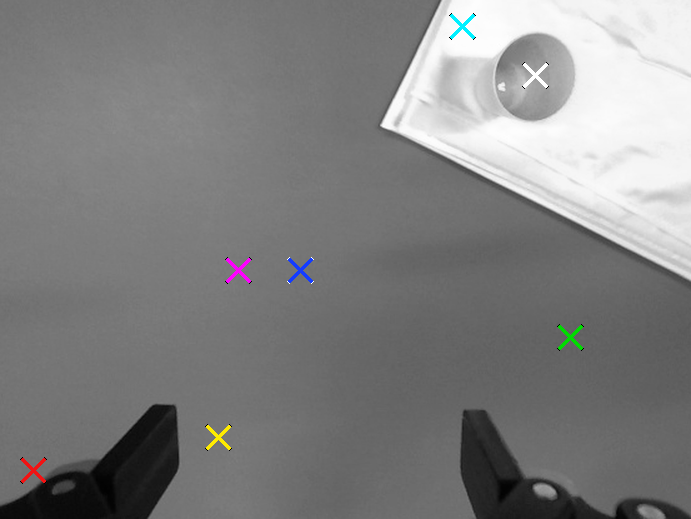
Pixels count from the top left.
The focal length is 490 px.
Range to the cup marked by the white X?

18.8 inches

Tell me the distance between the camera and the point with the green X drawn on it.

22.8 inches

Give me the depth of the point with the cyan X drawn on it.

19.1 inches

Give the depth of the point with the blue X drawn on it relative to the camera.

21.4 inches

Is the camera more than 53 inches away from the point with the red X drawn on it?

nope

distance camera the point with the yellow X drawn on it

23.2 inches

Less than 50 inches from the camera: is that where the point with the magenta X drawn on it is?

yep

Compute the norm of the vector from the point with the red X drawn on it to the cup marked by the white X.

28.5 inches

